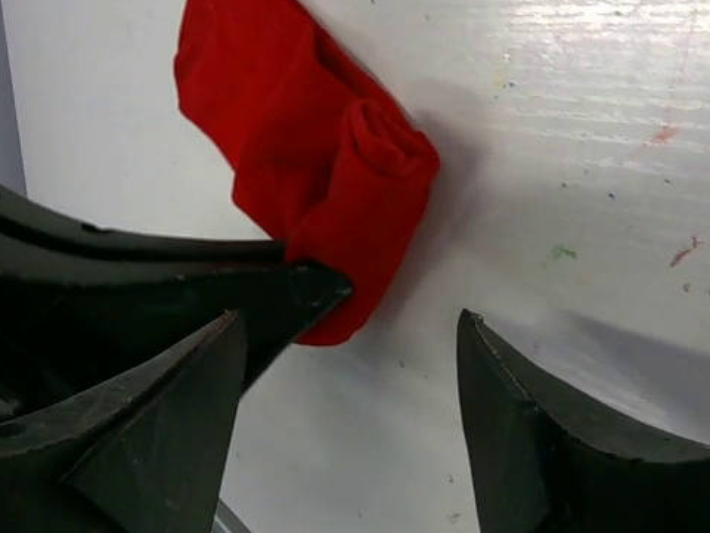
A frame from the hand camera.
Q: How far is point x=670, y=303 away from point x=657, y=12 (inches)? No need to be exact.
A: 3
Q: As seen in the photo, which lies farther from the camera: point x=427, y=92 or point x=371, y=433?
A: point x=371, y=433
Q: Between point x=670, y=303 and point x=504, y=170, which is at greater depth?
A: point x=504, y=170
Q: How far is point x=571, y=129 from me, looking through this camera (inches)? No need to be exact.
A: 6
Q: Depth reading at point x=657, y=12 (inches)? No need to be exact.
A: 5
